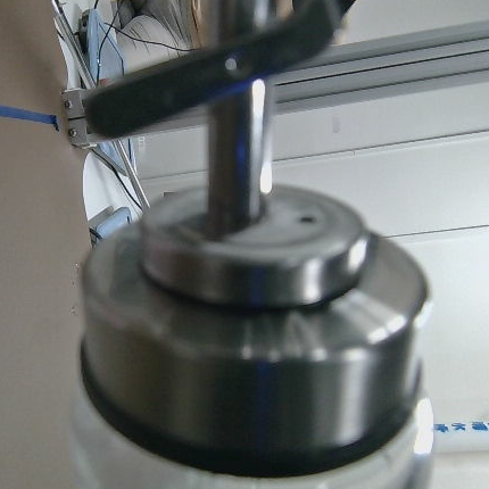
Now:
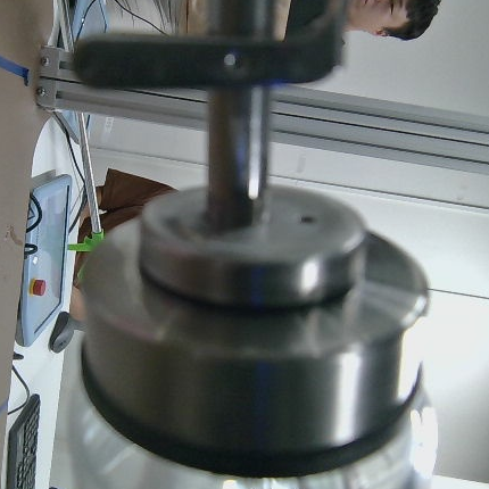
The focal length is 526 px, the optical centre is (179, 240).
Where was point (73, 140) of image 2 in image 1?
[120, 173]
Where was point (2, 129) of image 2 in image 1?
[46, 175]
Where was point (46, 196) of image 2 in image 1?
[109, 230]
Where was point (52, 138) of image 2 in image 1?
[101, 176]
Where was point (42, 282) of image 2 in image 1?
hidden
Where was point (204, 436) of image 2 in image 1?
moved
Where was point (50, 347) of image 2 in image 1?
hidden
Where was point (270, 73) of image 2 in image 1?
moved
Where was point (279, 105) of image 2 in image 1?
[295, 74]
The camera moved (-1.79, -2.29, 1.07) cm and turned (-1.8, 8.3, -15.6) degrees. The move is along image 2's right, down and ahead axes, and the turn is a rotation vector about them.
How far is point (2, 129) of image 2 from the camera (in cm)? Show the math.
Same point in image 1: (46, 175)
Lens distortion: small
Without the rotation = (46, 175) rotated by (1.8, -8.3, 15.6) degrees = (-12, 109)
Disparity in y = 109 - 129 = -20 px
Pixels from centre = 109 - 240 = -131 px
Depth = (focal length * move down - pixels from centre * move ahead) / disparity = (526 * (-2.29) - (-131) * 1.07) / (-20) = (-1204.54 - (-140.17)) / (-20) = -1064.37 / (-20) = 53.2 cm
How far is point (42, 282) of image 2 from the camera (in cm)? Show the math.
Same point in image 1: hidden, so can't triangulate
Estimated depth ~ 93.1 cm
